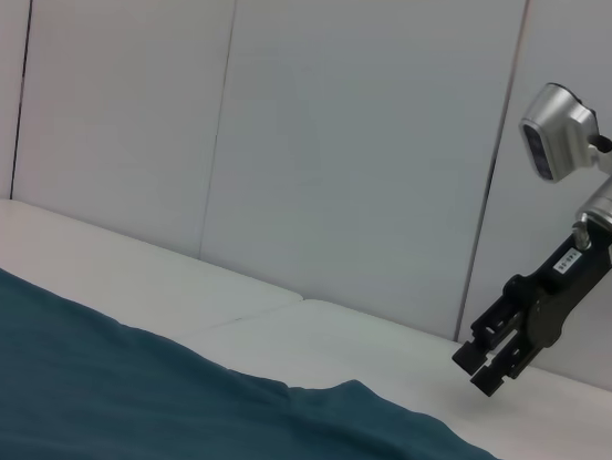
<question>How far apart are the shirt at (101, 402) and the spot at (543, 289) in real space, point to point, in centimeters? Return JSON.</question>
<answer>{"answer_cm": 35.3}</answer>
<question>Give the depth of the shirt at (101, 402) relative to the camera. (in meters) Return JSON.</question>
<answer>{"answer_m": 0.475}</answer>
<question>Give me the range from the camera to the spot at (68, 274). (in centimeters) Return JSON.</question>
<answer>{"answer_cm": 77.6}</answer>
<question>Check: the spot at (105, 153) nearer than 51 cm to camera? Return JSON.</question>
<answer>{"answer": false}</answer>
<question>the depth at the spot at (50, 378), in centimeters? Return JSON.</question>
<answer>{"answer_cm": 49.7}</answer>
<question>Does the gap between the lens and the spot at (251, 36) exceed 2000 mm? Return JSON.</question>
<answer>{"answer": false}</answer>
